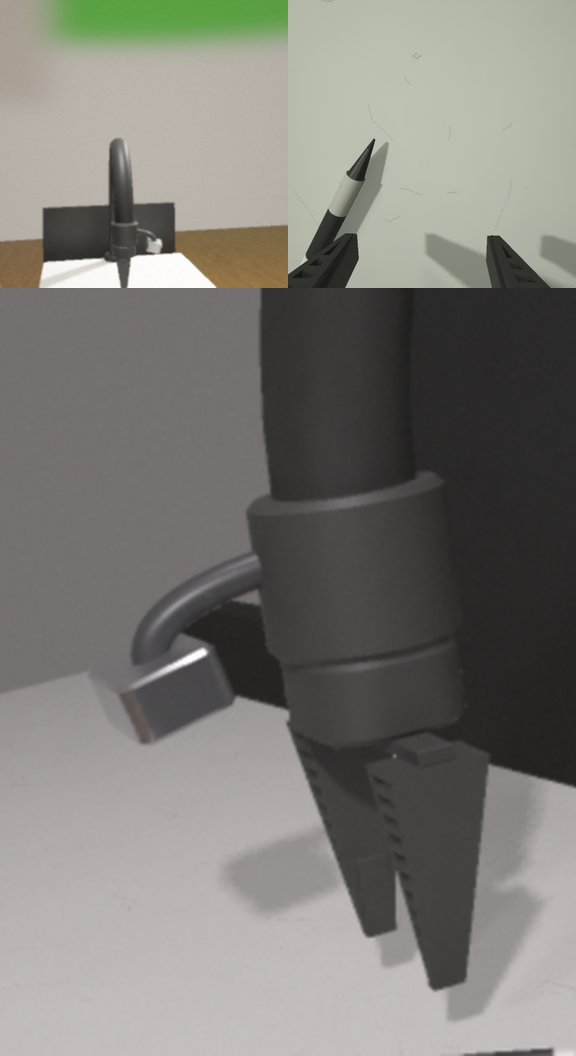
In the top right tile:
Q: Measure the straight-line distance from pixel (540, 133) to the pen at (340, 204).
A: 11.0 centimeters
Q: Measure the straight-line distance from pixel (315, 144) to pixel (478, 46).
A: 9.8 centimeters
Q: Measure the straight-line distance from pixel (504, 11) to pixel (528, 86).
A: 3.7 centimeters
Q: Measure the straight-line distance from pixel (419, 17) to pixel (567, 56).
A: 7.3 centimeters
Q: Guess how far pixel (419, 17) is from the lens.
A: 13.3 centimeters
Q: How far into the scene is the pen at (340, 204), counting from the camera?
A: 14.6 centimeters
